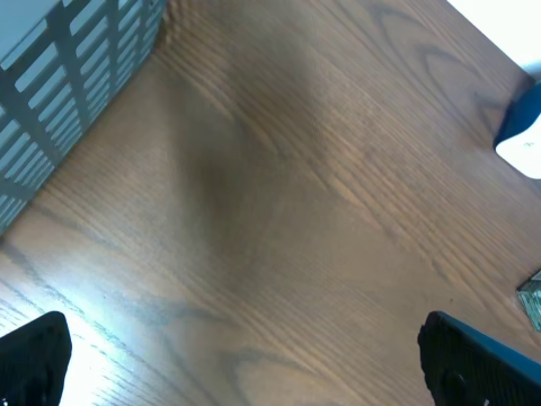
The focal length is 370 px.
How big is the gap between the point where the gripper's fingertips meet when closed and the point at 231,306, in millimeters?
298

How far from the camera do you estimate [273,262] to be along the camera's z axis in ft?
1.322

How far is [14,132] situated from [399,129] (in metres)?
0.426

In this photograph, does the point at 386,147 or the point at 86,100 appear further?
the point at 386,147

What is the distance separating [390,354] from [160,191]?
32.1 centimetres

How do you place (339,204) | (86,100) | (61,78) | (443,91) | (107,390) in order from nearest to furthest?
(61,78) < (86,100) < (107,390) < (339,204) < (443,91)

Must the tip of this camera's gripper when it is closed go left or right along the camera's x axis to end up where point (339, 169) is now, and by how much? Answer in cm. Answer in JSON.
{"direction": "right", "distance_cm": 9.0}

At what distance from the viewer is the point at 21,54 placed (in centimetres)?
14.4

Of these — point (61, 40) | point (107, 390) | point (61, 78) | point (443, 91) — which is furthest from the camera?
point (443, 91)

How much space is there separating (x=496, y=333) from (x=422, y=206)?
0.190m

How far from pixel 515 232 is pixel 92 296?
0.537 meters

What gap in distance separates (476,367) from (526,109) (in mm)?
555

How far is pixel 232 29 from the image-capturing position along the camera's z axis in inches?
16.66

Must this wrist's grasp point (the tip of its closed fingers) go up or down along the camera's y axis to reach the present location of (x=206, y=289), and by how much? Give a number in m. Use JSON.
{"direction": "down", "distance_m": 0.055}

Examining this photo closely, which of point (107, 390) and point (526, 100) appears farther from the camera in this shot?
point (526, 100)

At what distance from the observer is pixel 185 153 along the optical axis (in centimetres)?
38.6

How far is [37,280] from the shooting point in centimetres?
32.3

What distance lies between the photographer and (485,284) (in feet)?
1.616

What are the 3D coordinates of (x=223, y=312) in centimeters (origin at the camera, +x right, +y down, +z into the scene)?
(-4.9, 11.4, 37.8)

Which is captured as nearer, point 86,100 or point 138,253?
point 86,100

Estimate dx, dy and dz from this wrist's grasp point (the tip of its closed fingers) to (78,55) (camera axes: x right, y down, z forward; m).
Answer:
(-0.102, -0.118, 0.106)

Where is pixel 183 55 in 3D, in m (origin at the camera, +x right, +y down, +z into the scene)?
(-0.097, -0.163, 0.399)

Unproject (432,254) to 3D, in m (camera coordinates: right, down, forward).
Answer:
(0.200, 0.064, 0.472)

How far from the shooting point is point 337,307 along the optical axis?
421 mm

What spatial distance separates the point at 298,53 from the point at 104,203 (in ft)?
0.937

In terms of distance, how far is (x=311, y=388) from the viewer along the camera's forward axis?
1.307 ft

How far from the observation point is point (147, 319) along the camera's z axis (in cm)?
35.2
